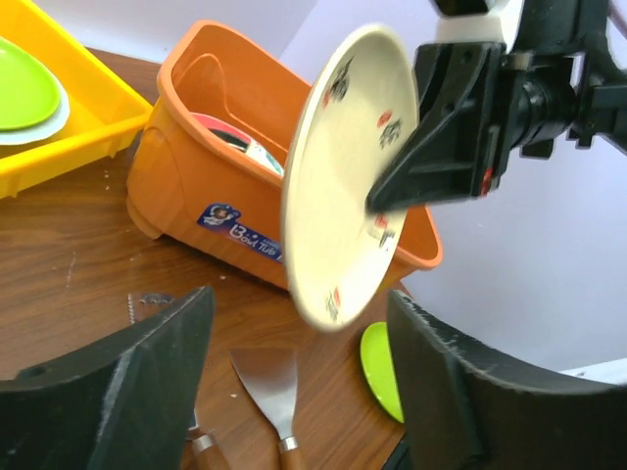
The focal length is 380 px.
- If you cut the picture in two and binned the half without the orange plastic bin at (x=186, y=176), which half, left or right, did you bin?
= right
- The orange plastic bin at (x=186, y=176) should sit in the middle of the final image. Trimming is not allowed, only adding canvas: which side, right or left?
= left
